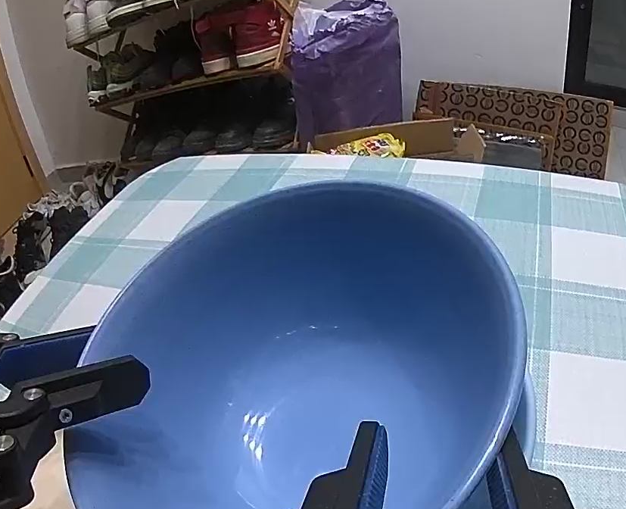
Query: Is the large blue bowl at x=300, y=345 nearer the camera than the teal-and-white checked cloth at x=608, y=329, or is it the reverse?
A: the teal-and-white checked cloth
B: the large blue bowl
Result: B
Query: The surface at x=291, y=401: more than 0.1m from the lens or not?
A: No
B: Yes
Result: B
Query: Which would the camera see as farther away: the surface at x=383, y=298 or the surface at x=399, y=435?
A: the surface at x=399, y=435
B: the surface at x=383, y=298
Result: B
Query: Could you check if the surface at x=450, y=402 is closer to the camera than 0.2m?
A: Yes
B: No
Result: A
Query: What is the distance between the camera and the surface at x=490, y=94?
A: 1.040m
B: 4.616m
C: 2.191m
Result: A
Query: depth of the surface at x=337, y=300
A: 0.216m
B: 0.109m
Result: A
